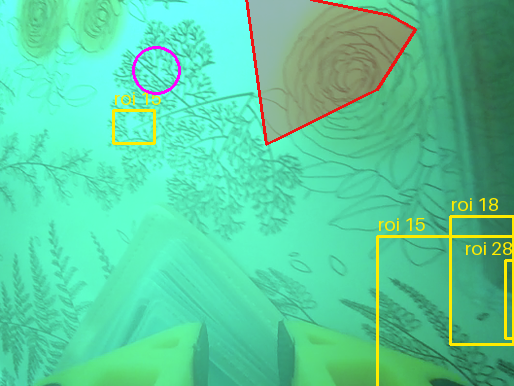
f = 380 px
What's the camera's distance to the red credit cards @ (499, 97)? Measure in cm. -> The depth is 7.8 cm.
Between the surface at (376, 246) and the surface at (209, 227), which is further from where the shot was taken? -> That would be the surface at (209, 227).
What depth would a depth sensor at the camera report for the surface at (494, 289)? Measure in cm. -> I'd estimate 8.0 cm.
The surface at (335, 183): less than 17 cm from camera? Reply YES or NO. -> YES
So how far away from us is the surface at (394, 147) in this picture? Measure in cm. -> It's about 8.9 cm away.
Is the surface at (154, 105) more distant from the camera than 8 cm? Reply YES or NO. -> YES
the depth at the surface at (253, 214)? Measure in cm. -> Around 10.9 cm.
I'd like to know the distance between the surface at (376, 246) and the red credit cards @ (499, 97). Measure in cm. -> Straight line: 4.0 cm.
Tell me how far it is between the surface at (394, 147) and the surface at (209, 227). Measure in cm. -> ~5.8 cm
